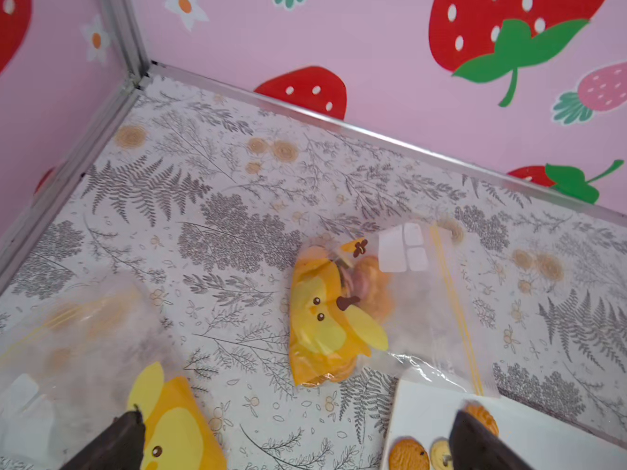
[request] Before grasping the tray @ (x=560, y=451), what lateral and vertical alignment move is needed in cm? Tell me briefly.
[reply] It needs 27.6 cm right and 24.4 cm down.
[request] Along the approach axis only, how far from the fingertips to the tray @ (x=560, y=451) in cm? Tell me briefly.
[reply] 14.2 cm along the approach axis.
